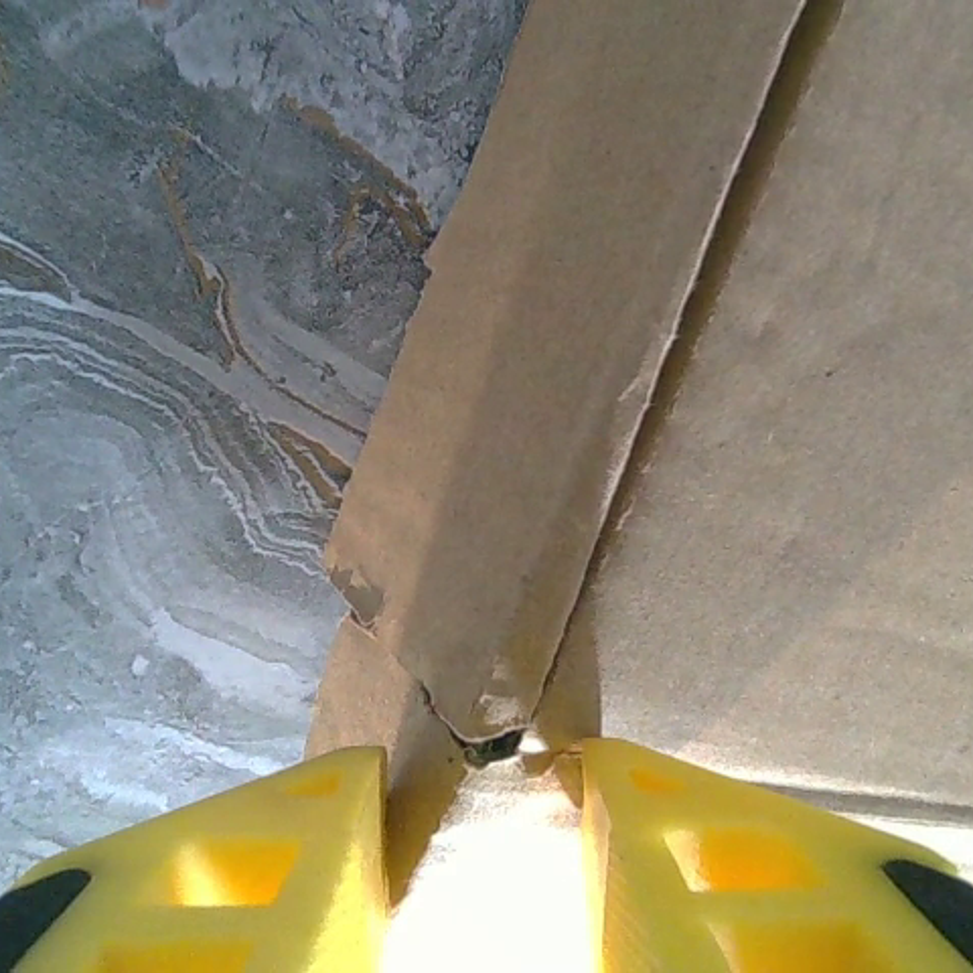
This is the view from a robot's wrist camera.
Q1. Is the gripper's aim off the cardboard at <945, 667> by no more than 3.6 cm? Write 1 for yes and 0 for no.
A1. 0

Q2. Give the along-axis distance from the fingertip plane to the cardboard at <945, 667>.
A2. ~4.1 cm

